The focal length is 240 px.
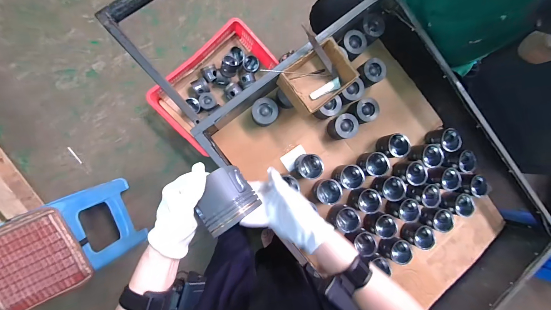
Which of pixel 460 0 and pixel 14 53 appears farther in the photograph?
pixel 14 53

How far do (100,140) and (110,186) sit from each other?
0.29 meters

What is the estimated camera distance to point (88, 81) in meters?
1.20

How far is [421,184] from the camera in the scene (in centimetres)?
83.3

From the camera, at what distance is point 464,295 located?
2.836ft

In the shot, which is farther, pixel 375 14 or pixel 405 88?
pixel 405 88

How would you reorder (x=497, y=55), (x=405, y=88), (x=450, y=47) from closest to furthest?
1. (x=450, y=47)
2. (x=405, y=88)
3. (x=497, y=55)

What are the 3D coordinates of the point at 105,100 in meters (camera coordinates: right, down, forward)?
(-0.869, -0.277, 1.218)

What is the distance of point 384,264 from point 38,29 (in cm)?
188.9

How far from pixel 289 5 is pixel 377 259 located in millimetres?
1451

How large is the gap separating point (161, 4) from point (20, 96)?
855 mm

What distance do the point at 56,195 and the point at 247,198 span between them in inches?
52.84

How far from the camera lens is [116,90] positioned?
1.22m

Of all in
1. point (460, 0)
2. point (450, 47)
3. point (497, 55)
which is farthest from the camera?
point (497, 55)

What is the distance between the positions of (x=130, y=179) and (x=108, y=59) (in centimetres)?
64.0

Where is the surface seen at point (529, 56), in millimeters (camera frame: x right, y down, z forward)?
(628, -244, 587)

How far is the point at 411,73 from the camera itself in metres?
0.89

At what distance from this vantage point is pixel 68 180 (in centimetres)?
119.3

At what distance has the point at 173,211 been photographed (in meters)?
0.33

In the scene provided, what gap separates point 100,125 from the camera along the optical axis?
1.23 meters

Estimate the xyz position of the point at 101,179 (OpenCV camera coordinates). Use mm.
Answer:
(-907, 126, 1240)

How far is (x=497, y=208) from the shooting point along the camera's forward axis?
950 millimetres

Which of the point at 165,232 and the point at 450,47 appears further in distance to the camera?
the point at 450,47
